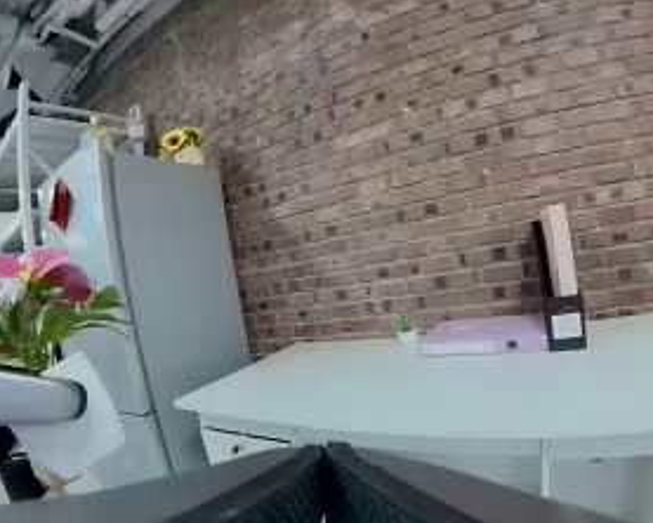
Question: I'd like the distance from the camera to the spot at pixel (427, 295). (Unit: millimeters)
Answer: 1132 millimeters

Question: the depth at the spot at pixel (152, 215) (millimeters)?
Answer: 1123 millimeters

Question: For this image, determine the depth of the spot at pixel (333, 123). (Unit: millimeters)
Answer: 1247 millimeters

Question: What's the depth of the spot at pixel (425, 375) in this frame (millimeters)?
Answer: 777 millimeters

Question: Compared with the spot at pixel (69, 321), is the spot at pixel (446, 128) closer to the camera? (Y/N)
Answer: N

